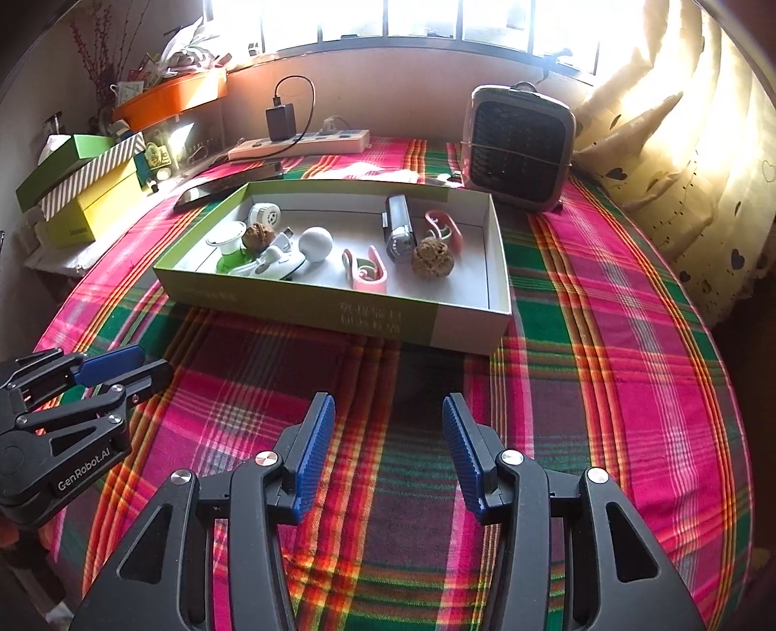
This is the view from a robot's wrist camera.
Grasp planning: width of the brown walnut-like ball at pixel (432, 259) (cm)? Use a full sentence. The real width of the brown walnut-like ball at pixel (432, 259) is roughly 2.7 centimeters.
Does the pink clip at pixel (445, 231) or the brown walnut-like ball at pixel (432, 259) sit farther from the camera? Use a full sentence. Of the two, the pink clip at pixel (445, 231) and the brown walnut-like ball at pixel (432, 259), the farther is the pink clip.
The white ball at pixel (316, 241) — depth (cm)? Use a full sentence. From the lens, the white ball at pixel (316, 241) is about 20.8 centimeters away.
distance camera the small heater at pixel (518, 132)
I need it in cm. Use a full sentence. The small heater at pixel (518, 132) has a depth from the camera of 22.8 centimeters.
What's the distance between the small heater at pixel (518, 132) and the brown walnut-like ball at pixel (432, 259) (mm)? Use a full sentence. The real-world distance between the small heater at pixel (518, 132) and the brown walnut-like ball at pixel (432, 259) is approximately 184 millimeters.
